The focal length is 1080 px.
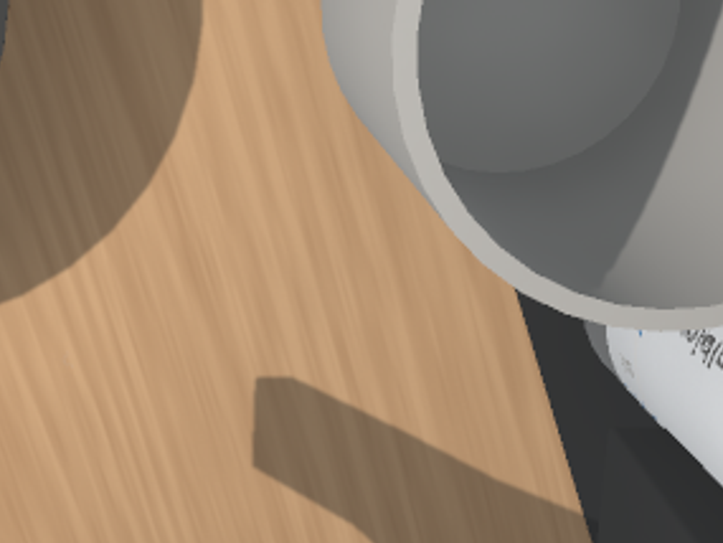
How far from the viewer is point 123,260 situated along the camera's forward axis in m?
0.224

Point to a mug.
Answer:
(665,16)

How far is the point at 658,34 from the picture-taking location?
220 mm

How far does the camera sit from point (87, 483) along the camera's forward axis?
23.7cm

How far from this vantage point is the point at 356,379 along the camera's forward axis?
0.238 m

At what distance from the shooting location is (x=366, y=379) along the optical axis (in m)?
0.239

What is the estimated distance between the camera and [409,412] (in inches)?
9.53

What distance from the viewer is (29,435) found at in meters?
0.232

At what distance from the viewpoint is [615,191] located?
0.197m
